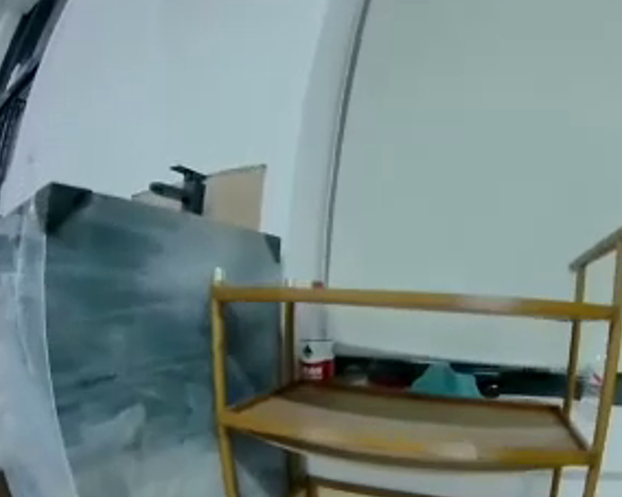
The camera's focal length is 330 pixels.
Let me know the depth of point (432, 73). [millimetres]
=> It's about 980 mm away.
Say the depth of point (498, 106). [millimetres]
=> 865 mm.
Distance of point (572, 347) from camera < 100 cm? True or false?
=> True.
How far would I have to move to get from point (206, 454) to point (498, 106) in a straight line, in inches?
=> Somewhere around 43.6 in.
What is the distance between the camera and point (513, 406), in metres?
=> It's roughly 0.578 m from the lens.
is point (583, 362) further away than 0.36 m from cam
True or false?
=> True.
